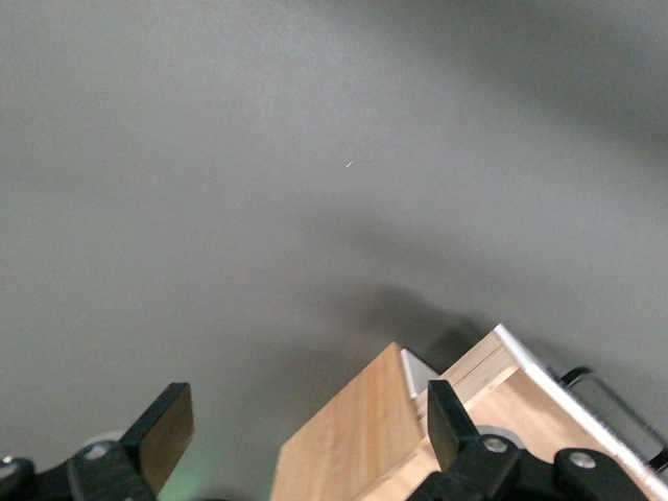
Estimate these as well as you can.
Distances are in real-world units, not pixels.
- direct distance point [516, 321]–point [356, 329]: 222 millimeters
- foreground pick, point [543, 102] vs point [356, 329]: point [543, 102]
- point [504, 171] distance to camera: 495 millimeters
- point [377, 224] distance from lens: 522 millimeters
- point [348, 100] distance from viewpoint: 475 millimeters
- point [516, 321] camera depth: 560 millimeters
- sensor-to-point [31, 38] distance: 464 millimeters
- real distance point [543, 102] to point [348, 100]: 228 millimeters
